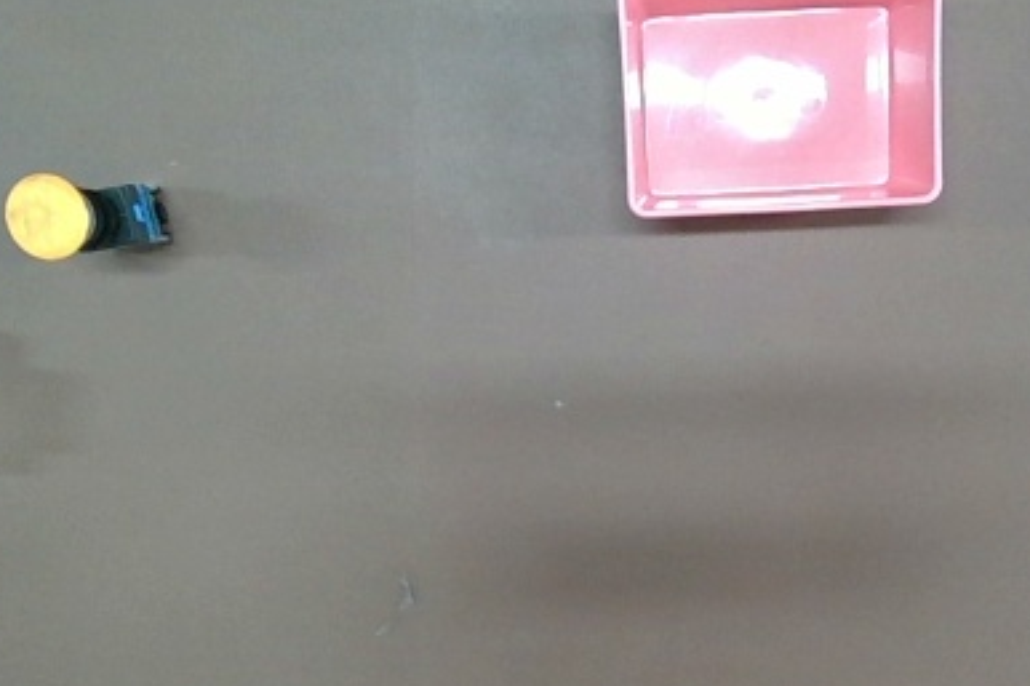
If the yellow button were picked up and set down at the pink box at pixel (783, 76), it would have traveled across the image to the right.
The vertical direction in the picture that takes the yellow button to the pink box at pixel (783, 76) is up.
